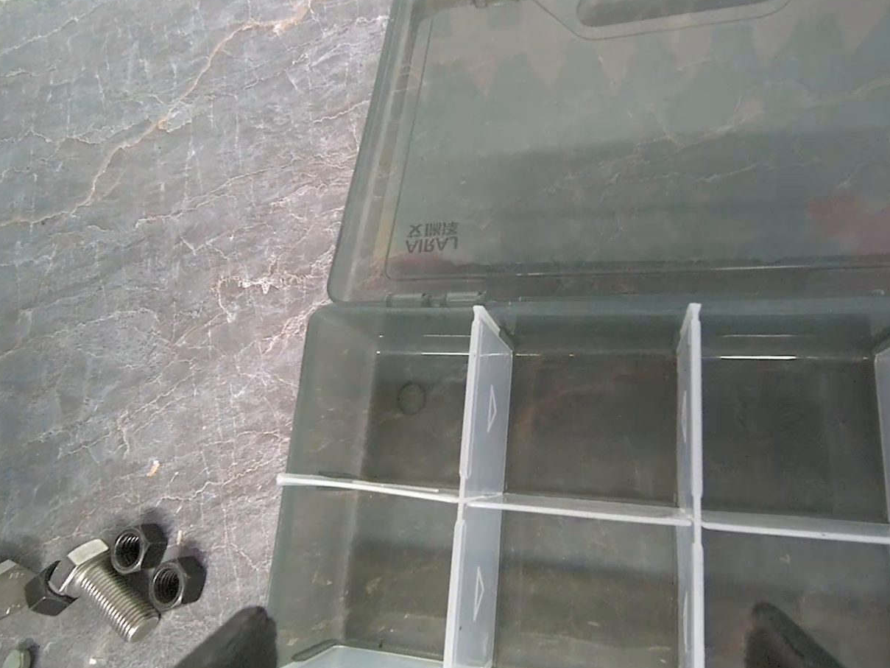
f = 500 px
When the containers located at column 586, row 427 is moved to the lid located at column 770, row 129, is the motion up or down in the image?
Up
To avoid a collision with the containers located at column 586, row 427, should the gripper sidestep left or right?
Left
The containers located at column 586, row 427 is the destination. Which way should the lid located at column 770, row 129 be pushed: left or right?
Left
